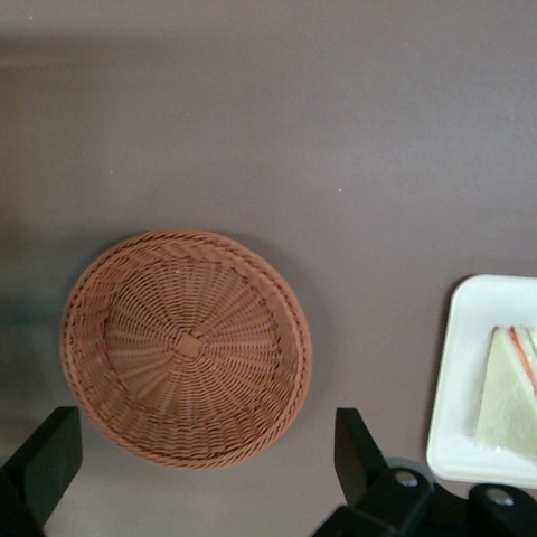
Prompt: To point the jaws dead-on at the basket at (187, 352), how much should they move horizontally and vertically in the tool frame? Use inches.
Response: It's 2.2 in left and 4.1 in down.

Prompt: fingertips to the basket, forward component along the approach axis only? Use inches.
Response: Roughly 14.1 in.

